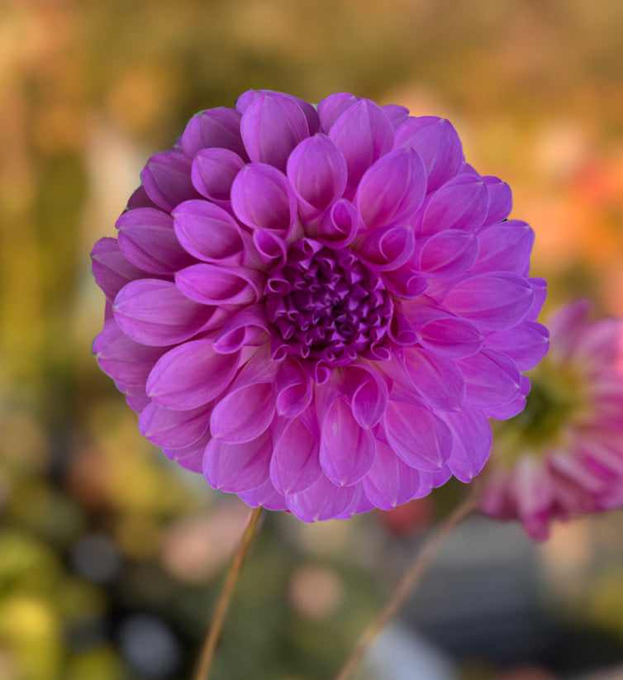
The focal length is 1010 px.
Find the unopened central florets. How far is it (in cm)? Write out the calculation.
Position in the image: (327, 306)
Endpoints: (274, 272), (387, 353)
Size in pixels = sqrt((387 - 274)^2 + (353 - 272)^2) = 139 px
True size: about 2.9 cm
Distance = focal length * true size / size in pixels = 1010 * 2.9 / 139 = 21.1 cm
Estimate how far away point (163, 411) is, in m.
0.21
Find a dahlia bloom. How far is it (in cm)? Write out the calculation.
Position in the image: (321, 302)
Endpoints: (102, 240), (525, 382)
Size in pixels = sqrt((525 - 102)^2 + (382 - 240)^2) = 446 px
True size: about 9.3 cm
Distance = focal length * true size / size in pixels = 1010 * 9.3 / 446 = 21.1 cm
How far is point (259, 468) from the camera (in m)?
0.21
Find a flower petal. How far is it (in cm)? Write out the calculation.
Position in the image: (159, 312)
Endpoints: (114, 303), (207, 323)
Size in pixels = sqrt((207 - 114)^2 + (323 - 303)^2) = 95 px
True size: about 2.0 cm
Distance = focal length * true size / size in pixels = 1010 * 2.0 / 95 = 21.3 cm
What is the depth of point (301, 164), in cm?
20.6
